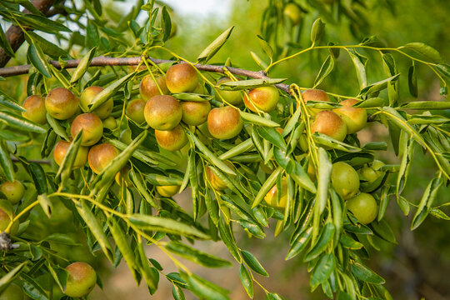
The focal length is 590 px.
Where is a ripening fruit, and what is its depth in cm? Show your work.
Pixel: (162, 112)
Opposite edges: (144, 111), (182, 113)
Size in pixels = sqrt((182 - 144)**2 + (113 - 111)**2) = 38 px
Actual size ~ 2.9 cm
Depth = focal length * actual size / size in pixels = 590 * 2.9 / 38 = 45.0 cm
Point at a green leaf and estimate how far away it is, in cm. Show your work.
Pixel: (166, 226)
Opposite edges: (129, 217), (209, 237)
Size in pixels = sqrt((209 - 129)**2 + (237 - 217)**2) = 82 px
Actual size ~ 5.4 cm
Depth = focal length * actual size / size in pixels = 590 * 5.4 / 82 = 38.9 cm
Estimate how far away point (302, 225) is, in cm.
43.7
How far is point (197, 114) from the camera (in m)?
0.475
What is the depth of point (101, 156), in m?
0.465
